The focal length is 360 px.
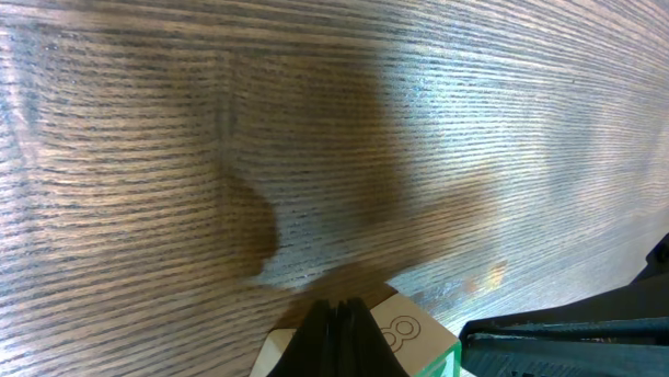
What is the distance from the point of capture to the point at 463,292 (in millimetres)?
173

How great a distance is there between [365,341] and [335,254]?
0.05 meters

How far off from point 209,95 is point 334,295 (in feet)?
0.25

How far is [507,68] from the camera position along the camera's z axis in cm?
13.6

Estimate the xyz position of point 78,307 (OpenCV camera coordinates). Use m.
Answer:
(-0.056, 0.026, 0.077)

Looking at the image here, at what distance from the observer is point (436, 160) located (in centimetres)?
12.9

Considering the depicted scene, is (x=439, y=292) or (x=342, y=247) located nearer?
(x=342, y=247)

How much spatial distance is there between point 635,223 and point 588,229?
0.12 m

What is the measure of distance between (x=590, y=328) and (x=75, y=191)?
0.15m

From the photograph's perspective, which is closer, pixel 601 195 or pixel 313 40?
pixel 313 40

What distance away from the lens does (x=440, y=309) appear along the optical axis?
165 mm

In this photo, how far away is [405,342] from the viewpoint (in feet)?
0.39

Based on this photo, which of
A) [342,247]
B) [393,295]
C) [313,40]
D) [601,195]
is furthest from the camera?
[601,195]

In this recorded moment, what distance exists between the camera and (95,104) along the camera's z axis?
68 millimetres

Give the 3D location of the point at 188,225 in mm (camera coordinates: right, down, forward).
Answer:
(-35, 9, 85)

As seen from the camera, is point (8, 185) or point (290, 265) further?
point (290, 265)

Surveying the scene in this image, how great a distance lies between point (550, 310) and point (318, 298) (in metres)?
0.08

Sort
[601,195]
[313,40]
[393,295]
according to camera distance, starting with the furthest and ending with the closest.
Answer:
[601,195]
[393,295]
[313,40]

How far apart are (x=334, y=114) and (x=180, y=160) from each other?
42mm

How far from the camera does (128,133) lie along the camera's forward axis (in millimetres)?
72

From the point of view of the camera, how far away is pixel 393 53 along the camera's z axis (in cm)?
10.3

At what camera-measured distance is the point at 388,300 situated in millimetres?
137

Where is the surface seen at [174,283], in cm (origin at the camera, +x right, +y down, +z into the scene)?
(-3.9, 2.3, 8.8)
